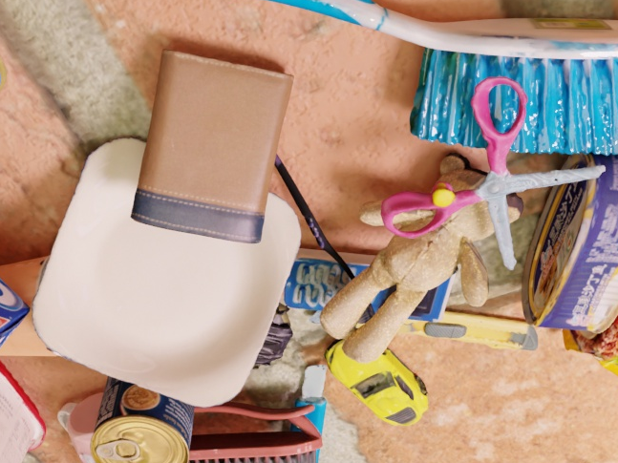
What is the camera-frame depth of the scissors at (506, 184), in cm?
53.7
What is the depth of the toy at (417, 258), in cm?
60.4
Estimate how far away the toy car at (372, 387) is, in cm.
72.1
